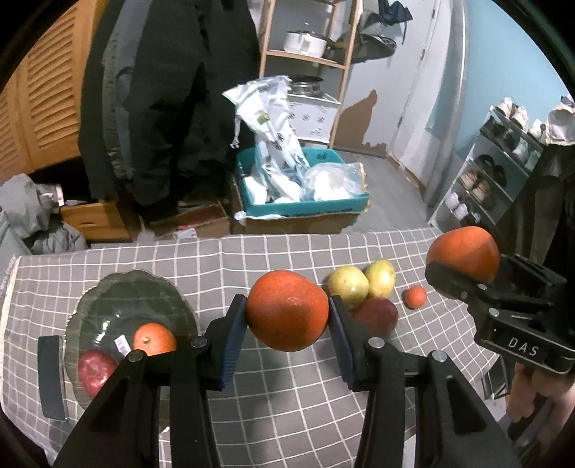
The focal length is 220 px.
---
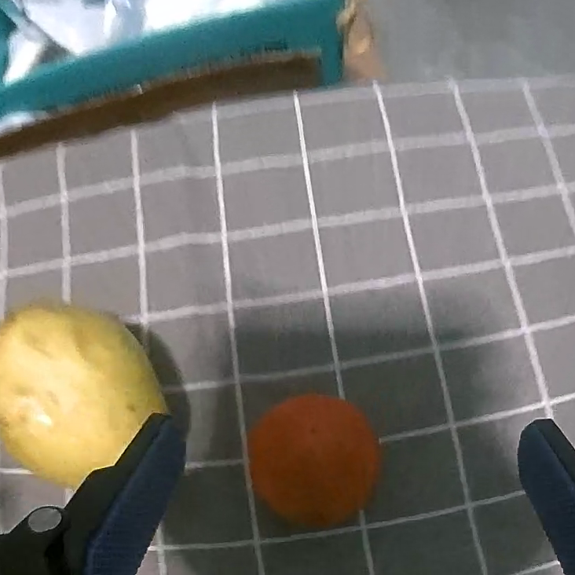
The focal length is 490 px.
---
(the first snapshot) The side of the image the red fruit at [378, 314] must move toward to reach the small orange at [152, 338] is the left.
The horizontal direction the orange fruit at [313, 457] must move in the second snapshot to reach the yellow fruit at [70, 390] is left.
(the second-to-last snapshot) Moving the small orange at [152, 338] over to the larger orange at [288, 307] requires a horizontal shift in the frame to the right.
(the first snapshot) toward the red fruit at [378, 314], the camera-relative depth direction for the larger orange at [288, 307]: farther
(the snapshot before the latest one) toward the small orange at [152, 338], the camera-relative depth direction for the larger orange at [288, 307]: farther
